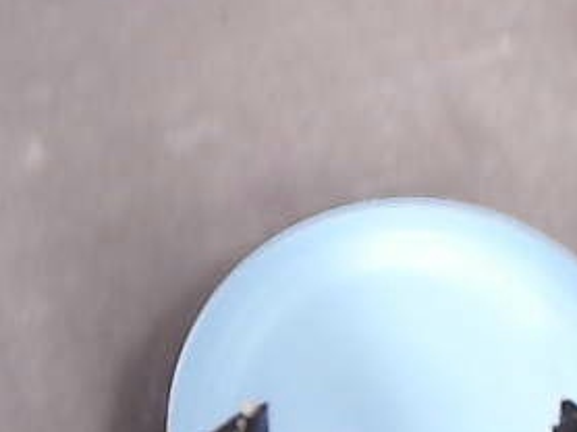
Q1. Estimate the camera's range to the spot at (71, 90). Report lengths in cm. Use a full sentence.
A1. Along the camera's viewing axis, the spot at (71, 90) is 50.7cm out.

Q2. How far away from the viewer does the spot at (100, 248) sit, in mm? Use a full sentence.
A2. From the lens, the spot at (100, 248) is about 455mm away.

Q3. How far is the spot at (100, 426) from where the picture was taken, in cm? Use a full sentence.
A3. The z-distance from the camera to the spot at (100, 426) is 40.6cm.

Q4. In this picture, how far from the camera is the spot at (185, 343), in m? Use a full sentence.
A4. In camera coordinates, the spot at (185, 343) has a depth of 0.396m.

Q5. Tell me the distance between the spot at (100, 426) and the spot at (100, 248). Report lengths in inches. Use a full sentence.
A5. Measured point to point, the spot at (100, 426) and the spot at (100, 248) are 3.5in apart.

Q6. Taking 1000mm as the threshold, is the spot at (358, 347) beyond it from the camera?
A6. No.

